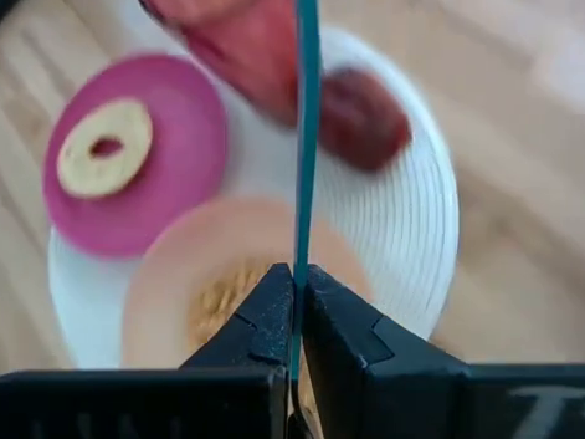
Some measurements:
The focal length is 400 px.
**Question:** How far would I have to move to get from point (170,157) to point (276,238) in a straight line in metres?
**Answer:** 0.135

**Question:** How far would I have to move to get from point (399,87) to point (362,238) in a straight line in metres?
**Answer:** 0.121

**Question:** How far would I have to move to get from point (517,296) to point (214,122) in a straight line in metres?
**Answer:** 0.262

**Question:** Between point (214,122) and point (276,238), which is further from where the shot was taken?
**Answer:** point (214,122)

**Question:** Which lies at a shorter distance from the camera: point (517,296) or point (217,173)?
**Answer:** point (517,296)

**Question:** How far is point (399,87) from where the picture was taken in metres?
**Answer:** 0.317

